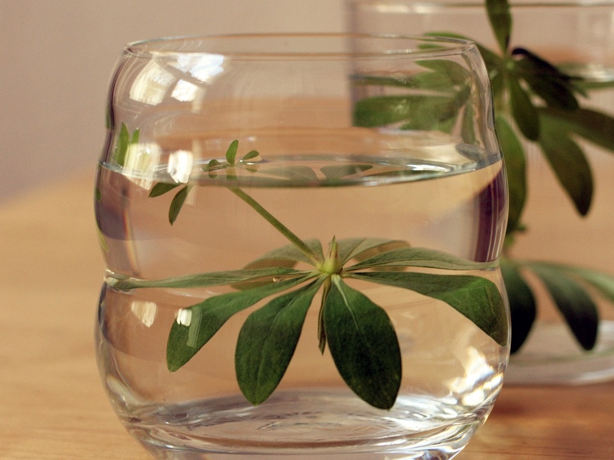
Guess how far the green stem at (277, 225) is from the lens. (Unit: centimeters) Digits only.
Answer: 27.2
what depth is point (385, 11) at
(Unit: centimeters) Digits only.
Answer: 36.1
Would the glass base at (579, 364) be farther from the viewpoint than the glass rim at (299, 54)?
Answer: Yes
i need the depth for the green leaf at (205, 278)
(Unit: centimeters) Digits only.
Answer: 27.1
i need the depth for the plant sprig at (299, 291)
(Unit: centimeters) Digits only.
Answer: 26.9
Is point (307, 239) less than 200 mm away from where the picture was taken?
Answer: No
